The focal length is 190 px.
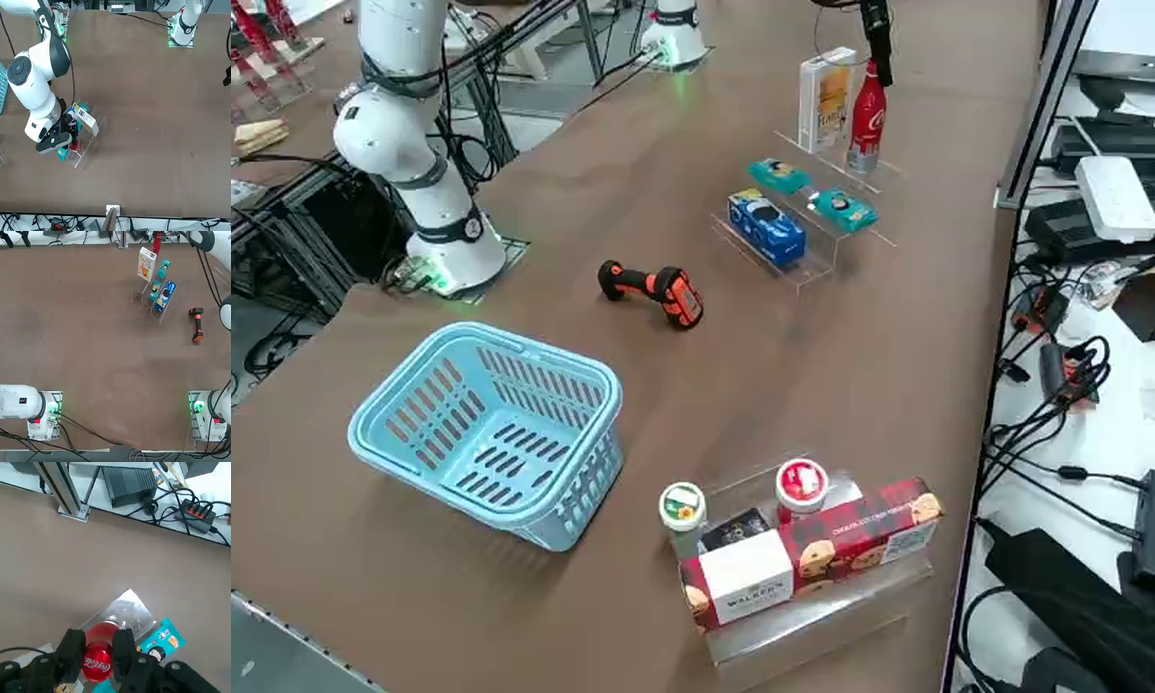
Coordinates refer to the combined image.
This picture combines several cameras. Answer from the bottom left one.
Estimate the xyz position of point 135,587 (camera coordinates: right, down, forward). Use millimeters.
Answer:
(53, 27, 484)

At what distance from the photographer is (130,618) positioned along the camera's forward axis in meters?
0.33

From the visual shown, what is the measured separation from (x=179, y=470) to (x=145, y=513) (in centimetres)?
16.7

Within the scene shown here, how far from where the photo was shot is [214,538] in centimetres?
50.3

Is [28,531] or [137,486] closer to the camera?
[137,486]

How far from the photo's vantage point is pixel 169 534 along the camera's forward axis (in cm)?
50.3

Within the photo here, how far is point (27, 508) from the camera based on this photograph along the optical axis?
0.53 meters

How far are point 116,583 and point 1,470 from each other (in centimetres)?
48.6

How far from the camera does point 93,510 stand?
523mm

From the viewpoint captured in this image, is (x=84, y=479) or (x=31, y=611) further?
(x=84, y=479)

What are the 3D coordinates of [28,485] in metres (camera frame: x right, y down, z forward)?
(-0.258, -0.274, 0.543)

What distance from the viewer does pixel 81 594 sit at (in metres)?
0.49

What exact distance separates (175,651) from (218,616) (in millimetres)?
140

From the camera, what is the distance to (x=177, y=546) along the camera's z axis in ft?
1.63

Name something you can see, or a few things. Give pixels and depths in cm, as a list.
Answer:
- bottled Coca-Cola (97, 658): 13.0 cm

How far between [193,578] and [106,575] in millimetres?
227

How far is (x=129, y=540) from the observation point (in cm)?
50.4

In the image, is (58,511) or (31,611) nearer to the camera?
(31,611)
